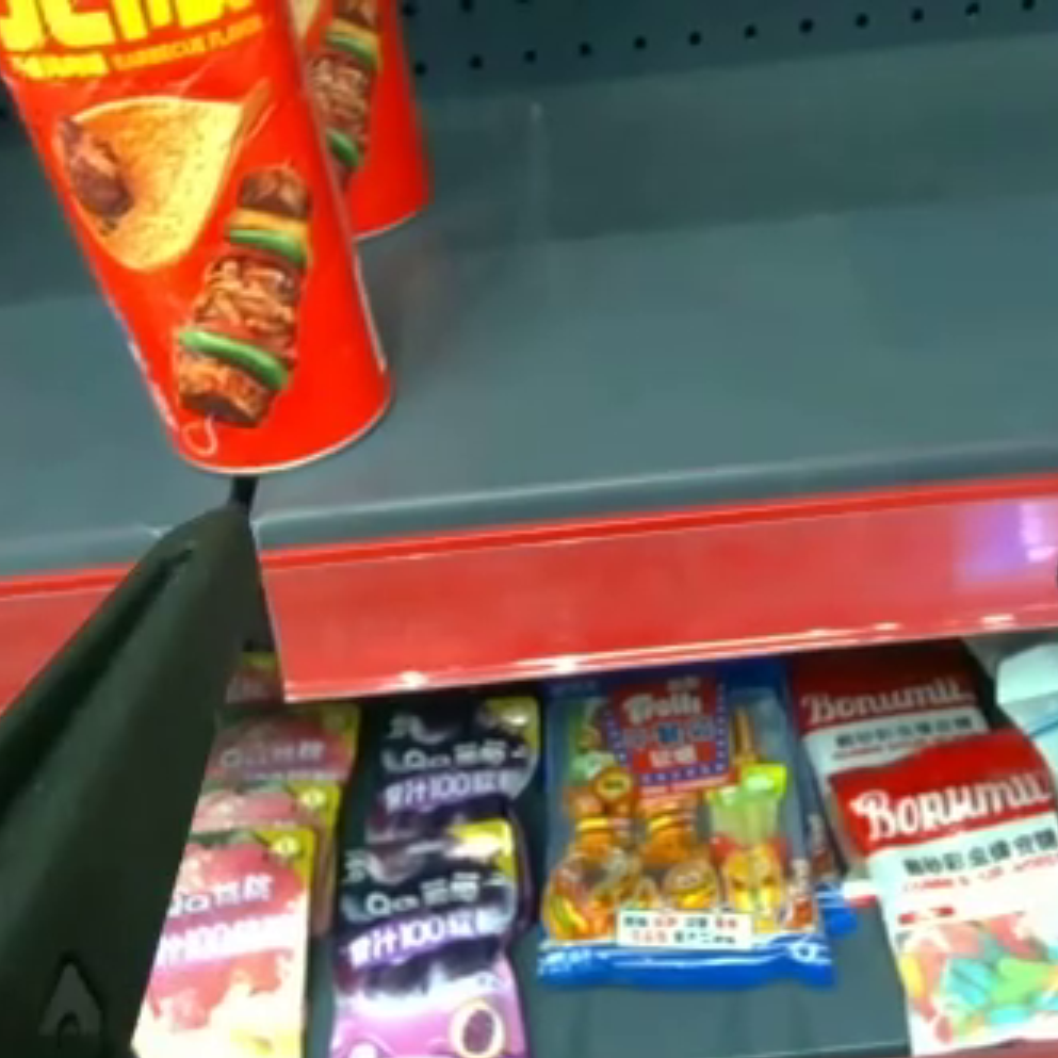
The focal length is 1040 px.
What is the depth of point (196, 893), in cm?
59.3
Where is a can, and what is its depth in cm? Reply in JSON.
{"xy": [158, 84], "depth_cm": 20.9}
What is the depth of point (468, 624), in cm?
25.6
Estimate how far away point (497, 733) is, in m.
0.681
